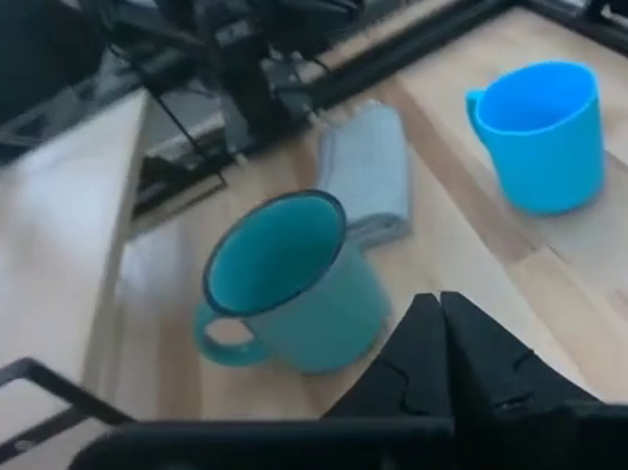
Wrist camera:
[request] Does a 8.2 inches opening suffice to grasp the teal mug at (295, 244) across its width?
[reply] Yes
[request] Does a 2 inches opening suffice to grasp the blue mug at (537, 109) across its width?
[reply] No
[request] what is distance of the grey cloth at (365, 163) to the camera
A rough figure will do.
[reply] Approx. 20 inches
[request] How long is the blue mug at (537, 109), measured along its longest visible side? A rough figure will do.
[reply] Approx. 5 inches
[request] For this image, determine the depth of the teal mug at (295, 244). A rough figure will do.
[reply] Approx. 16 inches
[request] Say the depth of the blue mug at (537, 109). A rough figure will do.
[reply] Approx. 16 inches
